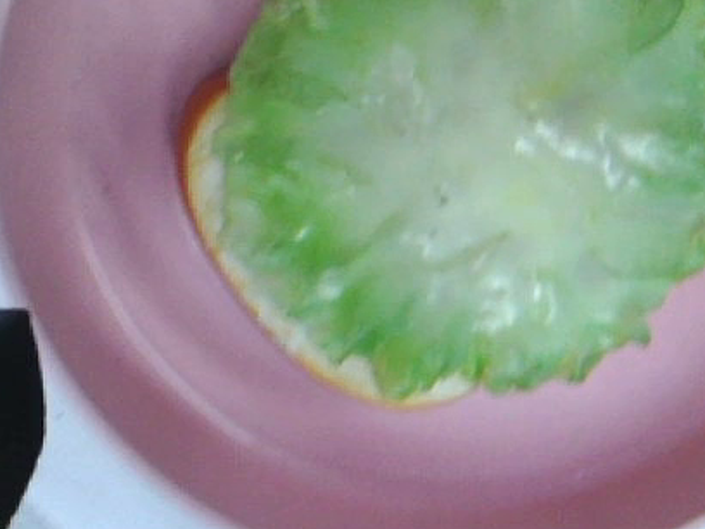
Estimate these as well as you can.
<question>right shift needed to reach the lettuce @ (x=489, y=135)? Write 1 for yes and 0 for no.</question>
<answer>1</answer>
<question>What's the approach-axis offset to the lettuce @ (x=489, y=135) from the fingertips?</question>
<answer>6 cm</answer>
